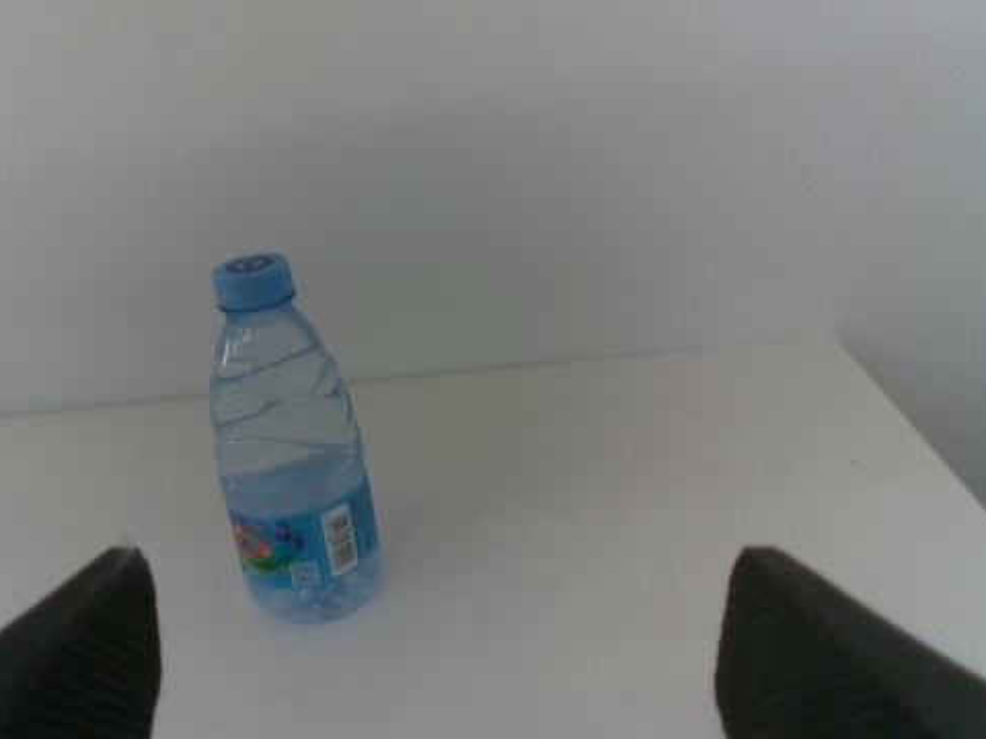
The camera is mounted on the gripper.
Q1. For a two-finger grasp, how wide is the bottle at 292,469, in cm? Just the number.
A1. 6.0

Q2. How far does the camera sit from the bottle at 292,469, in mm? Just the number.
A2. 387

